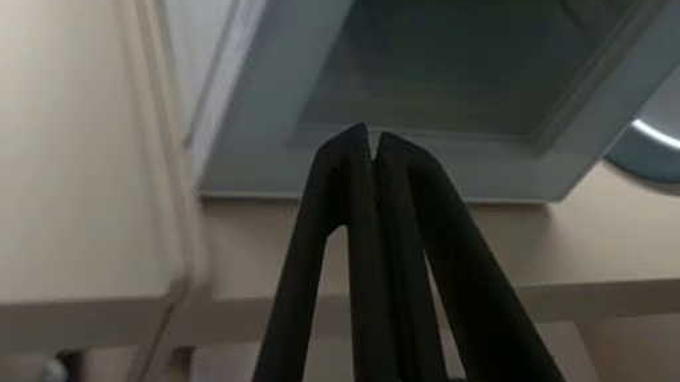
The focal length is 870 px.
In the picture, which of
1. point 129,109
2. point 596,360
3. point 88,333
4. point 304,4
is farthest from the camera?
point 596,360

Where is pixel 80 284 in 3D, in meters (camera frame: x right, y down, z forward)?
(-0.194, 0.069, 0.634)

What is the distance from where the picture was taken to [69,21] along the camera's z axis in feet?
2.609

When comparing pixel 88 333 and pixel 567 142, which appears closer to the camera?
pixel 88 333

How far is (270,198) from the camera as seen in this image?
0.751 meters

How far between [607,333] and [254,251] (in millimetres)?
887

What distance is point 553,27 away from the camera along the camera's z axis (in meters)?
0.764

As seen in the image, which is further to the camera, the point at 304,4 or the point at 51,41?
the point at 51,41

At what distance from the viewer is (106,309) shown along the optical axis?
64.8 centimetres

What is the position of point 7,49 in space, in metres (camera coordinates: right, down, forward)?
(-0.294, -0.125, 0.748)

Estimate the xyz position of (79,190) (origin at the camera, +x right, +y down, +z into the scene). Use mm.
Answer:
(-210, -1, 684)

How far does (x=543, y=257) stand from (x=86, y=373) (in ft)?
1.676

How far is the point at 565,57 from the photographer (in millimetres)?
755

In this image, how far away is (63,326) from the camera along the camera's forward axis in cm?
65.6

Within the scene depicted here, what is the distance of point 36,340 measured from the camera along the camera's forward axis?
2.167 feet

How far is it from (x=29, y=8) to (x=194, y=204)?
10.62 inches

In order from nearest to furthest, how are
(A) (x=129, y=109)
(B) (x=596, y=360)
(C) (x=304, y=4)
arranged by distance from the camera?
(C) (x=304, y=4)
(A) (x=129, y=109)
(B) (x=596, y=360)

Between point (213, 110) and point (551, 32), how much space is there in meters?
0.311

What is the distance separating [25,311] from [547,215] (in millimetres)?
510

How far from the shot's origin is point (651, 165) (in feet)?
3.136

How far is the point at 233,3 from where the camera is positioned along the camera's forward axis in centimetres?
61.3

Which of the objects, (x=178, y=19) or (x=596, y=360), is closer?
(x=178, y=19)

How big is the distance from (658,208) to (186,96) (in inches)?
20.87
